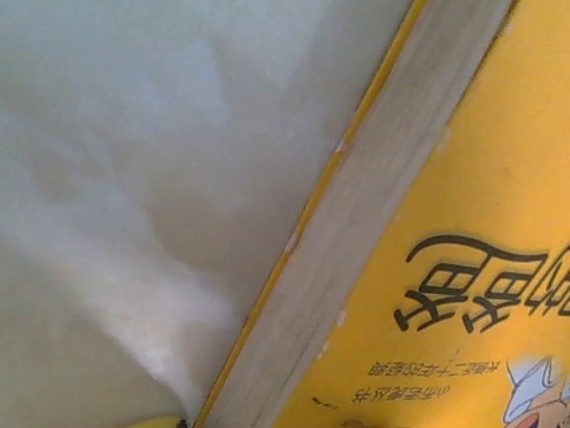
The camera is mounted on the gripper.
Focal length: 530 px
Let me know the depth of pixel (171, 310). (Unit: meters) Roughly 0.080 m.
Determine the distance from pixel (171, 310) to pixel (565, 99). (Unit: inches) Roughly 2.6 in.
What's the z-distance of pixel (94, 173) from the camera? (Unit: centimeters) Roughly 6.8 cm.
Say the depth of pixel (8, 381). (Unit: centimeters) Roughly 7.2 cm.
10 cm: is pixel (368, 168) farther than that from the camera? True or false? False.
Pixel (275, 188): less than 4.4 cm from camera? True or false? False.
